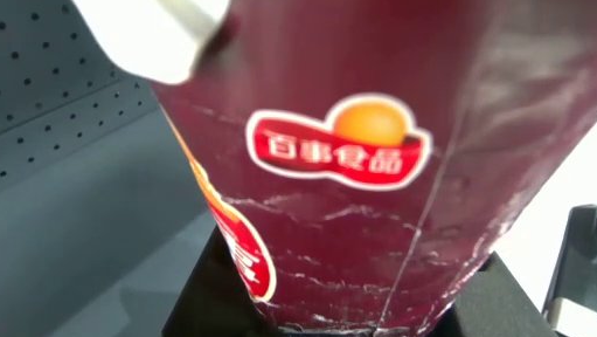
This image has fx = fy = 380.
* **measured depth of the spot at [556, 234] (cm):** 50.8
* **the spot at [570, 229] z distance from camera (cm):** 51.4
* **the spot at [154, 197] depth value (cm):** 36.0
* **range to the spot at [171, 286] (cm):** 30.2
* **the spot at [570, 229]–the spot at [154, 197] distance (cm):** 53.5
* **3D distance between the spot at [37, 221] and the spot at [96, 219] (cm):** 4.3
